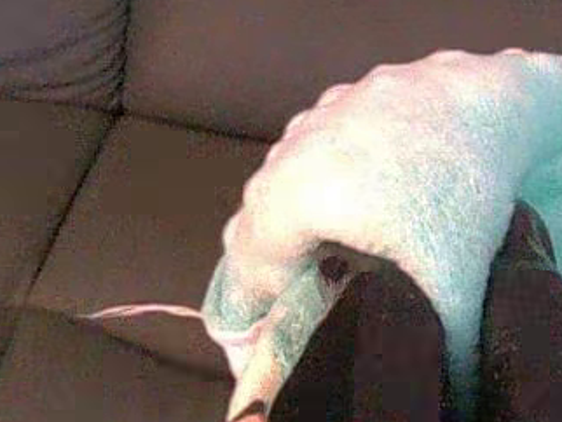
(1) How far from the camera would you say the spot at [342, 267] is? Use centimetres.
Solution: Depth: 8.6 centimetres.
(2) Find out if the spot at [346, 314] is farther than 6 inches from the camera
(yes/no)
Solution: No
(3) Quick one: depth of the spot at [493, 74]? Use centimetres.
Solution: I'd estimate 10.8 centimetres.
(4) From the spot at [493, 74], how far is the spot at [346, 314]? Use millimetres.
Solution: My estimate is 55 millimetres.
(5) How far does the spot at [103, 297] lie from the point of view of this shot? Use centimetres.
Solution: Estimated at 58.9 centimetres.
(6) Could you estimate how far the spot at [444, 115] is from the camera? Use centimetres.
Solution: Roughly 9.4 centimetres.
